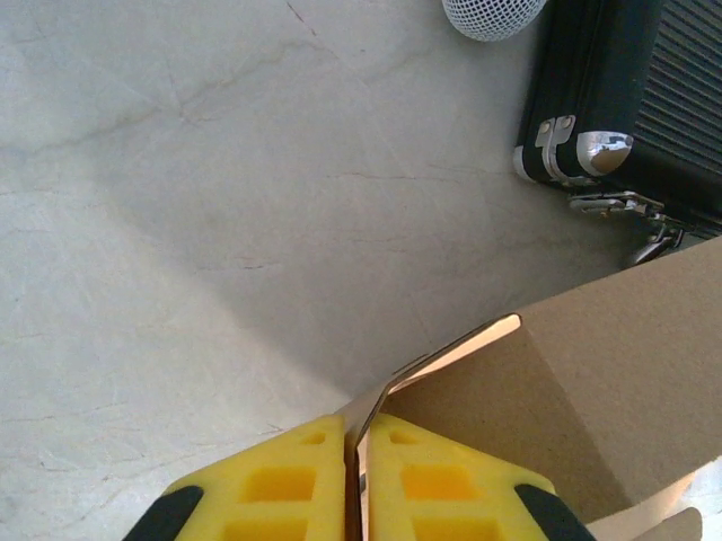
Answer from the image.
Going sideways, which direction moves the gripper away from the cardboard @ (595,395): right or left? left
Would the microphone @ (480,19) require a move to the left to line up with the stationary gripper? yes
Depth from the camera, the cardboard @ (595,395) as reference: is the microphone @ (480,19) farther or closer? farther
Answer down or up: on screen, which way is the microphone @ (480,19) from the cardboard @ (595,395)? up
